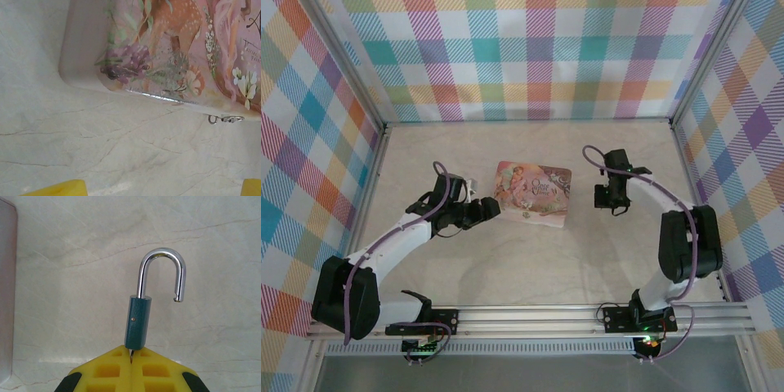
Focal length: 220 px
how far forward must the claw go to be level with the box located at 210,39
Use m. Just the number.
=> 0.079
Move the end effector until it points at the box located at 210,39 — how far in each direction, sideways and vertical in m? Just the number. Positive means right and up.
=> 0.031, 0.049
